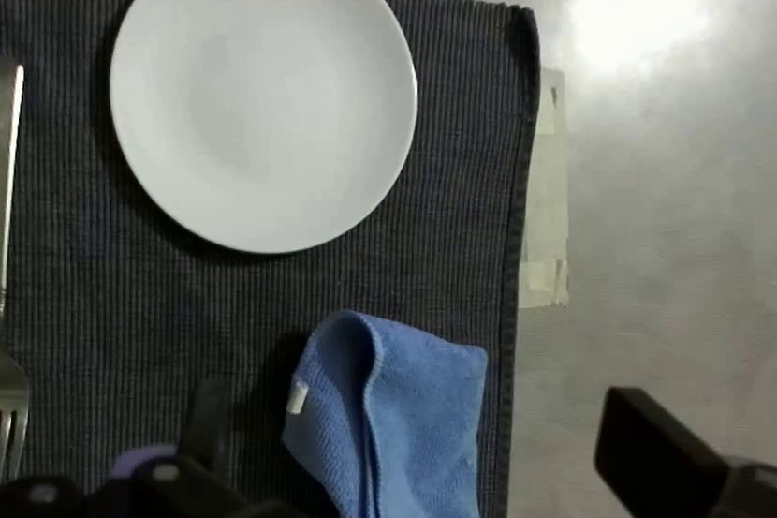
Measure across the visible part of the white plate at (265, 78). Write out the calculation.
Actual size ≈ 13.7 cm
Edges: (114, 121), (414, 121)
Size in the image = 414 - 114 = 300 px
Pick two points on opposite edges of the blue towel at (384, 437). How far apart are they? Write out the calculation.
Actual size ≈ 9.1 cm
Edges: (283, 436), (475, 439)
Size in the image = √((475 - 283)² + (439 - 436)²) = 192 px
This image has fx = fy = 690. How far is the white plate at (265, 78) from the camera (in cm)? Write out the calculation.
Distance from the camera = focal length · actual size / size in the image = 690 · 13.7 / 300 = 31.5 cm
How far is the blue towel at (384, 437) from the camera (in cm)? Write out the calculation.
Distance from the camera = focal length · actual size / size in the image = 690 · 9.1 / 192 = 32.7 cm
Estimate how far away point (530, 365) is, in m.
0.357
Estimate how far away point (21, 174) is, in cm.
30.3
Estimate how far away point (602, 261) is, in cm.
35.9
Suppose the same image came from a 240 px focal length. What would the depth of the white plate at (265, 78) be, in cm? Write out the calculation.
Distance from the camera = focal length · actual size / size in the image = 240 · 13.7 / 300 = 11.0 cm
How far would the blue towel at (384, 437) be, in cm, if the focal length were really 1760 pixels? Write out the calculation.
Distance from the camera = focal length · actual size / size in the image = 1760 · 9.1 / 192 = 83.4 cm
